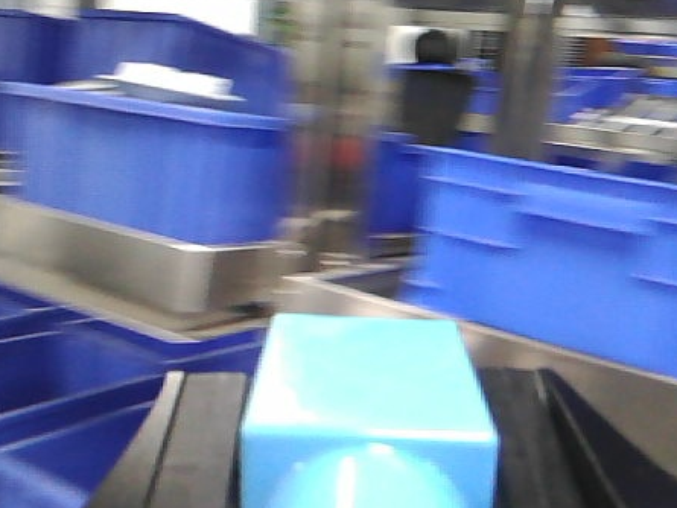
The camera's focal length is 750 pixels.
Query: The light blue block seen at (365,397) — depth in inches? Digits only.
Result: 3.9
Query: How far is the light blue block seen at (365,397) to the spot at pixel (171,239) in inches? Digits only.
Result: 29.6
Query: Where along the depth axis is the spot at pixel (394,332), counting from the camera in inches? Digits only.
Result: 4.7
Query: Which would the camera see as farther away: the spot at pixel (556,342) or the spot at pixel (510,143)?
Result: spot at pixel (510,143)
